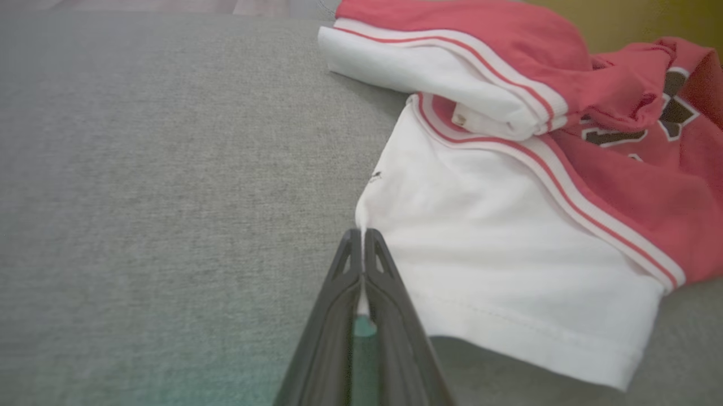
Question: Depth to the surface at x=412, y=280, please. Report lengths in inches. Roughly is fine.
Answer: 4

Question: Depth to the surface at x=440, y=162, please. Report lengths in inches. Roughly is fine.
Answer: 5

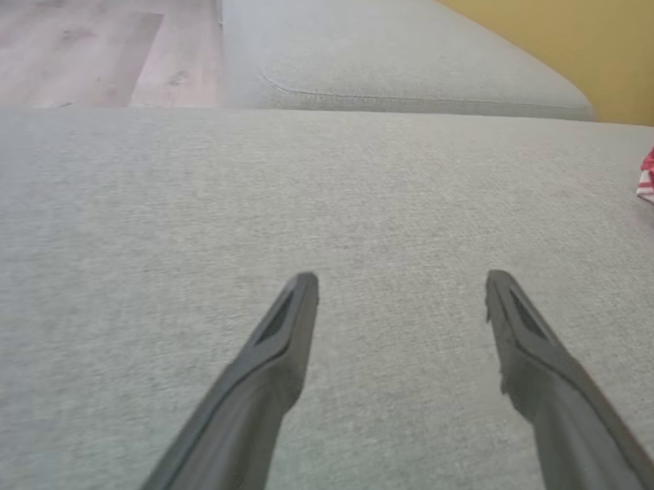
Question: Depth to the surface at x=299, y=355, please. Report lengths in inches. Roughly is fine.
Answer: 3

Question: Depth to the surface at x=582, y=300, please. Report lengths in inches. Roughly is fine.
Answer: 7

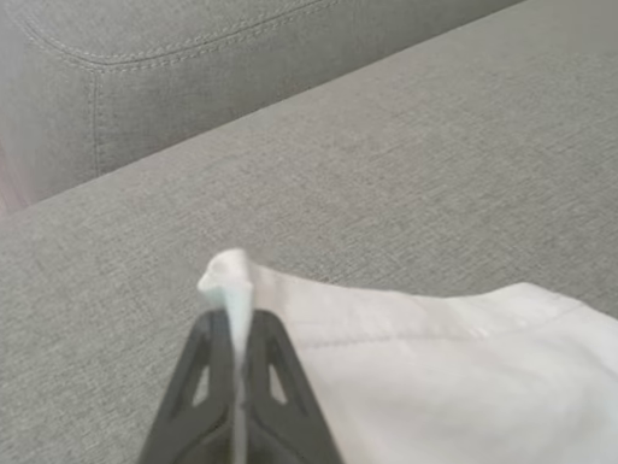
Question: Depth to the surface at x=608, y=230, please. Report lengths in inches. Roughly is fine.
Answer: 8

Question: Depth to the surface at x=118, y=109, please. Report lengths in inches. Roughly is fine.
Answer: 14

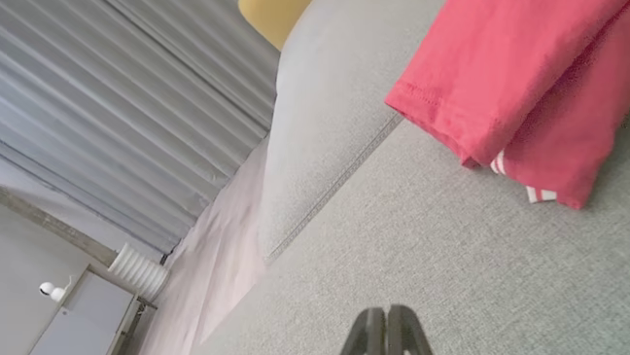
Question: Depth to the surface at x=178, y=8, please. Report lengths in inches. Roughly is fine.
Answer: 147

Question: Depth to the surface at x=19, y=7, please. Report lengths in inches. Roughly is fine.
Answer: 146

